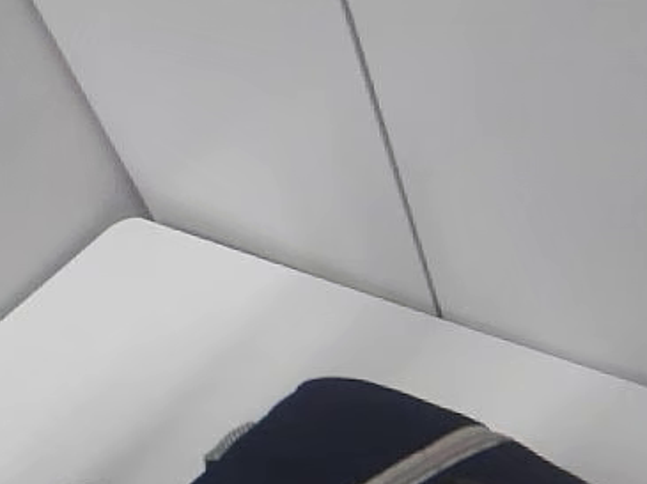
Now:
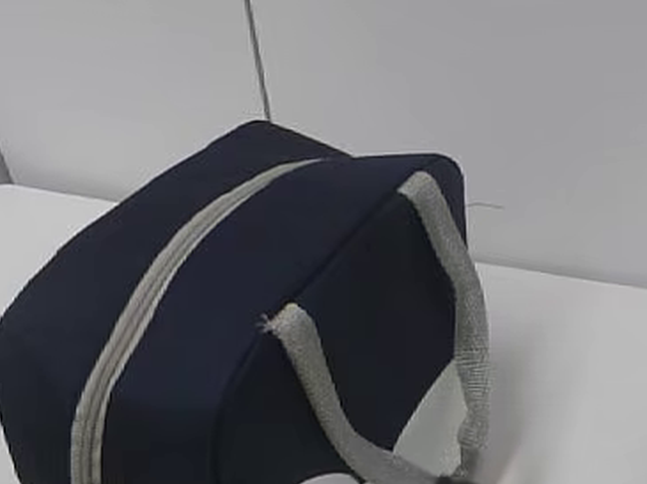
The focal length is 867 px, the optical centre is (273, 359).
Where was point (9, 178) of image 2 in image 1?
[144, 207]
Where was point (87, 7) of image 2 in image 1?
[179, 51]
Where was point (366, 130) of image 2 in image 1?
[519, 224]
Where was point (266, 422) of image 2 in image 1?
out of view
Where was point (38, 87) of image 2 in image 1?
[148, 125]
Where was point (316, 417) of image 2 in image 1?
out of view
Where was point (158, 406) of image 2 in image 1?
out of view
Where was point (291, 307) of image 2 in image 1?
out of view
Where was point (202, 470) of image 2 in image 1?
out of view
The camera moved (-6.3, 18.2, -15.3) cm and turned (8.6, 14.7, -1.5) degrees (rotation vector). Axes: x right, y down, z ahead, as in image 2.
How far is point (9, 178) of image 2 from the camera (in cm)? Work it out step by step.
Same point in image 1: (144, 207)
Lens distortion: small
With the camera's turn undone = (144, 207) rotated by (-8.6, -14.7, 1.5) degrees = (-91, 327)
Disparity in y = 327 - 178 = 149 px
Pixels from centre = 327 - 359 = -32 px
Depth = (focal length * move down - pixels from centre * move ahead) / disparity = (867 * 18.2 - (-32) * (-15.3)) / 149 = (15779.4 - 489.6) / 149 = 15289.8 / 149 = 102.6 cm
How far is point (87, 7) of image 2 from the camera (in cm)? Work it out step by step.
Same point in image 1: (179, 51)
Lens distortion: small
With the camera's turn undone = (179, 51) rotated by (-8.6, -14.7, 1.5) degrees = (-42, 172)
Disparity in y = 172 - 7 = 165 px
Pixels from centre = 172 - 359 = -187 px
Depth = (focal length * move down - pixels from centre * move ahead) / disparity = (867 * 18.2 - (-187) * (-15.3)) / 165 = (15779.4 - 2861.1) / 165 = 12918.3 / 165 = 78.3 cm
